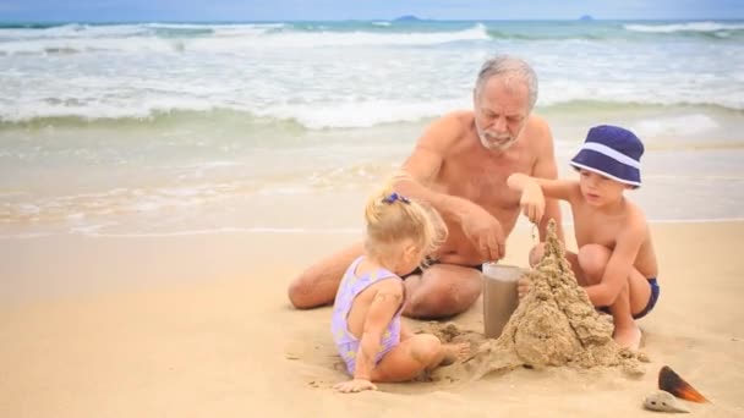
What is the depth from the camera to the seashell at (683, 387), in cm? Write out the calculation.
Edges: (662, 367), (704, 403)
Physical size across the line of sight: about 18.9 cm
Apparent size = sqrt((704 - 662)^2 + (403 - 367)^2) = 55 px
Focal length: about 860 px
Depth = focal length * physical size / apparent size = 860 * 18.9 / 55 = 295.5 cm
